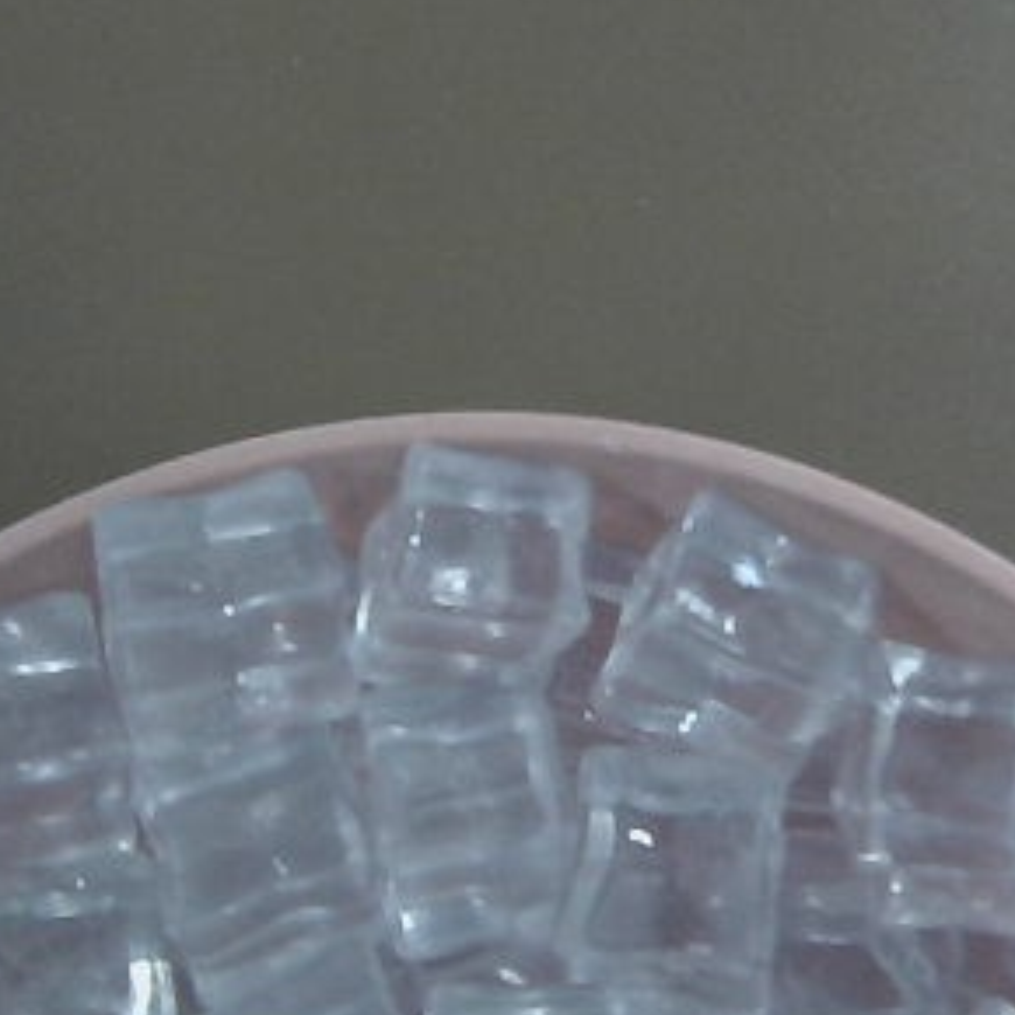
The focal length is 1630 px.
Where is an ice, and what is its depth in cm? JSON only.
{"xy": [950, 789], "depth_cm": 17.3}
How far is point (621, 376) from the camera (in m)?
0.28
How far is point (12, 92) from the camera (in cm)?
30.9
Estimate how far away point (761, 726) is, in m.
0.17
